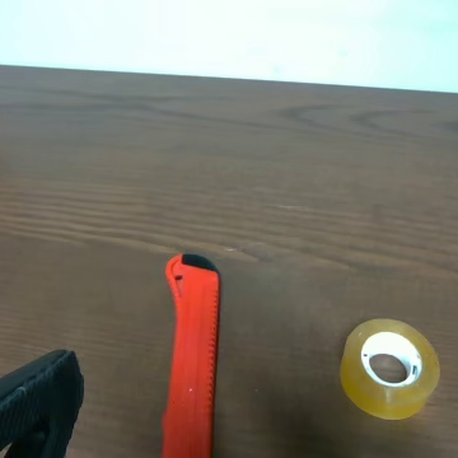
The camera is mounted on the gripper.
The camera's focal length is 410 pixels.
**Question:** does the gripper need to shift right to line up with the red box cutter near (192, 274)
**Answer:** no

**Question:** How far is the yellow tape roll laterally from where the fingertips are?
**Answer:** Lining my fingers up with the yellow tape roll takes a sideways move of 0.064 m right.

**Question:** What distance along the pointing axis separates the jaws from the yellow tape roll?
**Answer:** Counting only the direction the gripper points, the yellow tape roll is ahead of the jaw tips by 0.089 m.

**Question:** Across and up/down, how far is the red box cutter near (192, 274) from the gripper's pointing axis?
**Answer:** The sideways and vertical offset from the gripper's axis to the red box cutter near (192, 274) is 0.053 m left and 0.080 m down.

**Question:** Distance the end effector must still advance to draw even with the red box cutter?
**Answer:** In the gripper's forward direction, the gap from the tips to the red box cutter measures 0.170 m.

